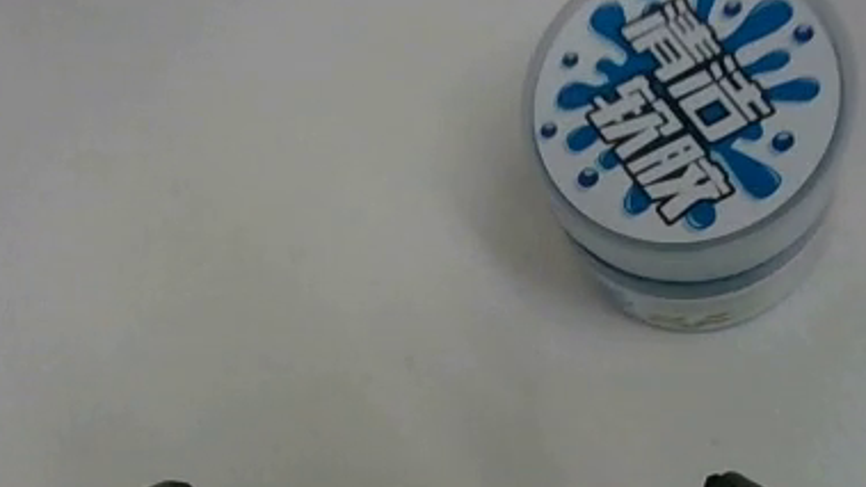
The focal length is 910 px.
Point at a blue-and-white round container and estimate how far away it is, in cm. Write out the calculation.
Position in the image: (688, 81)
Edges: (550, 184), (848, 88)
Apparent size = √((848 - 550)² + (184 - 88)²) = 313 px
Real size ≈ 5.7 cm
Distance = focal length · real size / apparent size = 910 · 5.7 / 313 = 16.6 cm
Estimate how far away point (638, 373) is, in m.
0.236
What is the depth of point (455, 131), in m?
0.261
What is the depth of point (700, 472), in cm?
22.8
